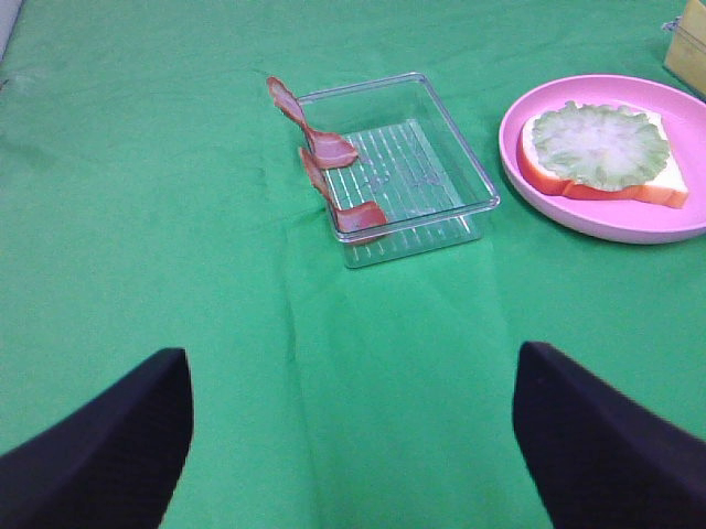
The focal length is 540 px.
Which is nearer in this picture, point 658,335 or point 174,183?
point 658,335

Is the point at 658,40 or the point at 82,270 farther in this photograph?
the point at 658,40

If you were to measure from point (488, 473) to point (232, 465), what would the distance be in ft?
0.530

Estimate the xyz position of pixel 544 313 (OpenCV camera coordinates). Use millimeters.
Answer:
(146, 55, 411)

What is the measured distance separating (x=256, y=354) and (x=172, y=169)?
0.765 ft

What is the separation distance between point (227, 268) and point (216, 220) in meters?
0.058

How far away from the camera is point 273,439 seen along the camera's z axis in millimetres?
360

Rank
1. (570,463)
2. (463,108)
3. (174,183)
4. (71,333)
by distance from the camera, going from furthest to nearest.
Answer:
(463,108)
(174,183)
(71,333)
(570,463)

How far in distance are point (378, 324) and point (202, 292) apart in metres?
0.146

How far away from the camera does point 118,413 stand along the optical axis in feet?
0.289

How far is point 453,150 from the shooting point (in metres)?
0.489

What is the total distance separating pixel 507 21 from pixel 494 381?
0.496 m

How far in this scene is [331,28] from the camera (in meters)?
0.702

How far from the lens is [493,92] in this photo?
1.956 ft

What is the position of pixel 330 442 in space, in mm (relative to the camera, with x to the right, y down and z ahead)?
(-13, 132, 357)

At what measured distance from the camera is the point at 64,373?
40.1 cm

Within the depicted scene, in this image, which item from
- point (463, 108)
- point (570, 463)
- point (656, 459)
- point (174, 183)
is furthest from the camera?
point (463, 108)

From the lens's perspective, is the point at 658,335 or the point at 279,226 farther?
the point at 279,226

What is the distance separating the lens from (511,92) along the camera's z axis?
59.4 cm

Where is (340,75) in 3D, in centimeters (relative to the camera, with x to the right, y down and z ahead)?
(-1.2, -19.1, 63.2)

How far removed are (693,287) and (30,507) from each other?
1.529ft

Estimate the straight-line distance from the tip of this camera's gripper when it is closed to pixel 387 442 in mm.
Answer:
256

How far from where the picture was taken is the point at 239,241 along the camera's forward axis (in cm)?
47.3

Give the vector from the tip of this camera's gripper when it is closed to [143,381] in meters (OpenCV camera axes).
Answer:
(-0.037, -0.006, -0.022)

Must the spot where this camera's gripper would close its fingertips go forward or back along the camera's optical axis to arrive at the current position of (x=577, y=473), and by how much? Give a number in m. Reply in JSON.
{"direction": "back", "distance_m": 0.027}

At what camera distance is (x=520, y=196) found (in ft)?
1.611

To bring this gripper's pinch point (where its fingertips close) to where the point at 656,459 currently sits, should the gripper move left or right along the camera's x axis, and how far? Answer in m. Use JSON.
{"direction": "right", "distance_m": 0.041}
